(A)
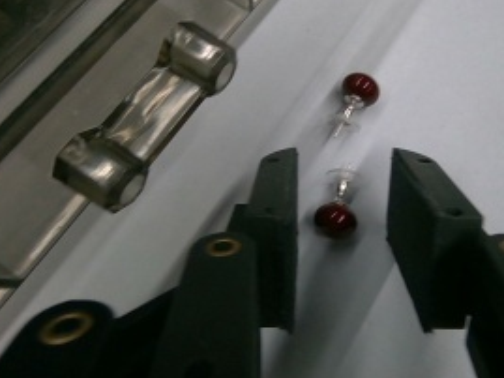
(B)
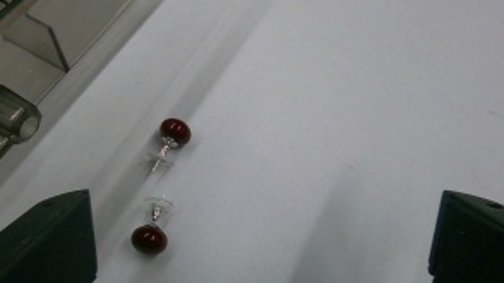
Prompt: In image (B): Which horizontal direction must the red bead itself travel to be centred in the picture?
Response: Right.

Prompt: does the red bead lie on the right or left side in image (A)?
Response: Right.

